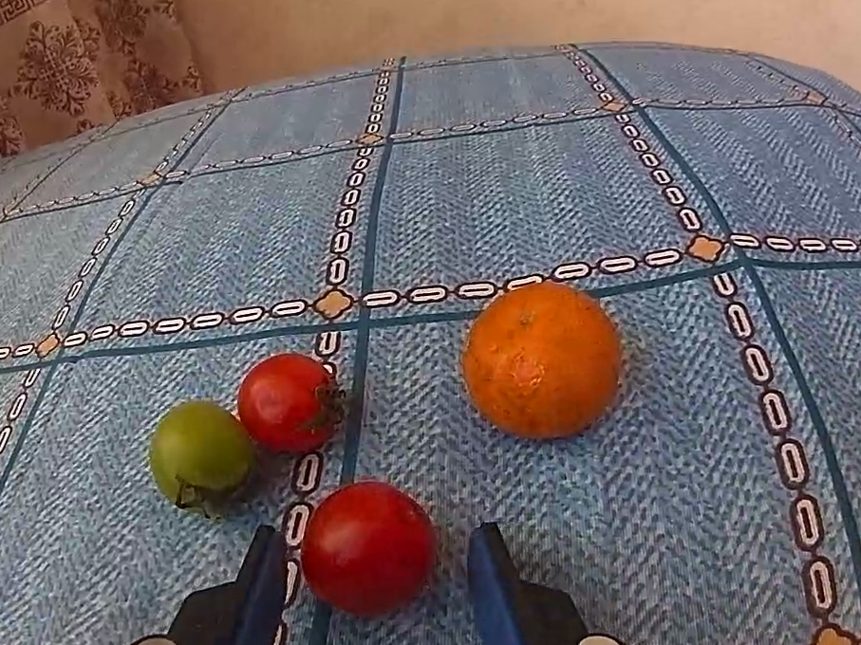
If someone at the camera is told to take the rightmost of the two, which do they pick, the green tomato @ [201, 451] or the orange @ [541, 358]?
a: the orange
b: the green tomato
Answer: a
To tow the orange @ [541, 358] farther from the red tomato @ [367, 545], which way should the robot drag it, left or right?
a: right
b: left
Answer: a
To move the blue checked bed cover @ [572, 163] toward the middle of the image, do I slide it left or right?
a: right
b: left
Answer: b
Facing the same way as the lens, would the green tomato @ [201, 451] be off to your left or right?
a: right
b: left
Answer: b
